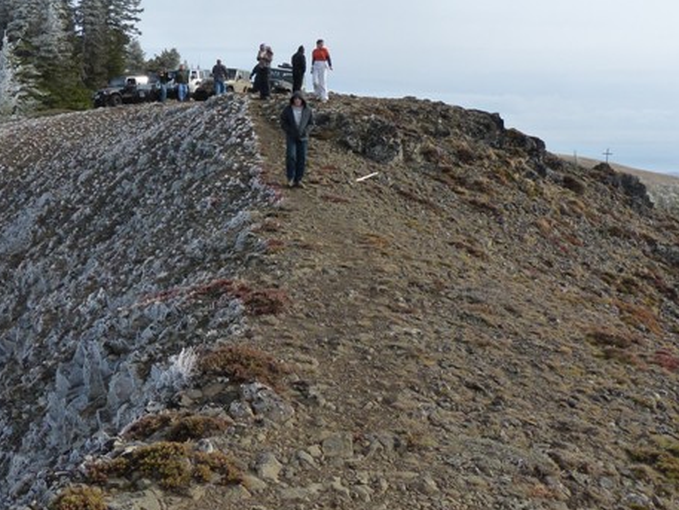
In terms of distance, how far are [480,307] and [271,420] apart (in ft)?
21.6

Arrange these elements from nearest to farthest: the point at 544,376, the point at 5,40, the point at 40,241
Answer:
the point at 544,376 < the point at 40,241 < the point at 5,40

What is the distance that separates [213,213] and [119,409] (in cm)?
897

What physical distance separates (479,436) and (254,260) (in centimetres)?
653

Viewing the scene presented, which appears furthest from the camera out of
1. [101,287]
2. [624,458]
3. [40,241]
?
[40,241]

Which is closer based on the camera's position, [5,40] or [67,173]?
[67,173]

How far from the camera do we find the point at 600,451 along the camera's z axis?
10.4 m

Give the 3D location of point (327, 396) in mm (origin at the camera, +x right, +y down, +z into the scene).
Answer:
(-199, 2001, 10292)

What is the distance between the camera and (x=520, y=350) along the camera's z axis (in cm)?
1322

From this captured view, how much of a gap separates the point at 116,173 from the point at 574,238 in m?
16.1

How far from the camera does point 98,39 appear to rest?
64.5m

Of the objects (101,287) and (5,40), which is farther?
(5,40)

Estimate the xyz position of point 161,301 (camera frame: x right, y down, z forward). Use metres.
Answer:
(-3.52, 0.91, 13.65)

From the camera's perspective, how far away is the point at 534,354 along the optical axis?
13.2 m

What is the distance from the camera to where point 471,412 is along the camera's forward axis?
10.6 m

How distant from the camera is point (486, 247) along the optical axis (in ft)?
63.5

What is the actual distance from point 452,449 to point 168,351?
4936mm

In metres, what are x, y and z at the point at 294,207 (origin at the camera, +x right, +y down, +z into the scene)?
(-1.17, -1.23, 18.11)

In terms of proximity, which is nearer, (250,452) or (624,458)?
(250,452)

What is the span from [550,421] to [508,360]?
186cm

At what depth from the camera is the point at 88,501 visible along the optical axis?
22.6 ft

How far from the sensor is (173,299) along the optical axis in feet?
44.4

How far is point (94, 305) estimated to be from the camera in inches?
667
